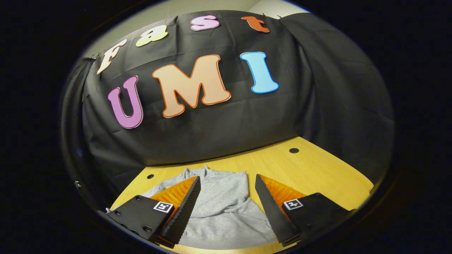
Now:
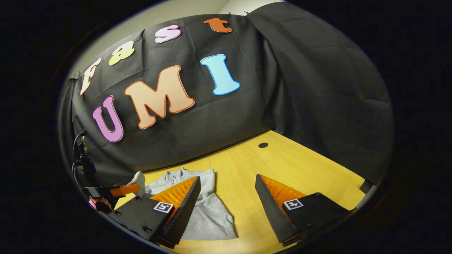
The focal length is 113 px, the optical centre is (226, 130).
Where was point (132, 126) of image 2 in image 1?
[154, 112]
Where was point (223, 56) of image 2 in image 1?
[263, 54]
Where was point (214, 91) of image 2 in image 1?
[253, 88]
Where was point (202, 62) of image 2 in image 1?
[242, 56]
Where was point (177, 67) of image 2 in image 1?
[216, 57]
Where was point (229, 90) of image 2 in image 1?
[267, 90]
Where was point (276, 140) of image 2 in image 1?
[306, 147]
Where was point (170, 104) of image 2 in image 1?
[204, 95]
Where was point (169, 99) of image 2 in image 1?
[203, 89]
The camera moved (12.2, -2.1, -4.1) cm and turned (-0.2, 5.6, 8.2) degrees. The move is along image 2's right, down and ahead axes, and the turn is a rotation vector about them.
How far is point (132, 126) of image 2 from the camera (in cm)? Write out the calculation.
Same point in image 1: (154, 112)
Lens distortion: too large to triangulate
Estimated depth ~ 50.7 cm
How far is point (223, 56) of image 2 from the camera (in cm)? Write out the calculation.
Same point in image 1: (263, 54)
Lens distortion: too large to triangulate
Estimated depth ~ 60.3 cm
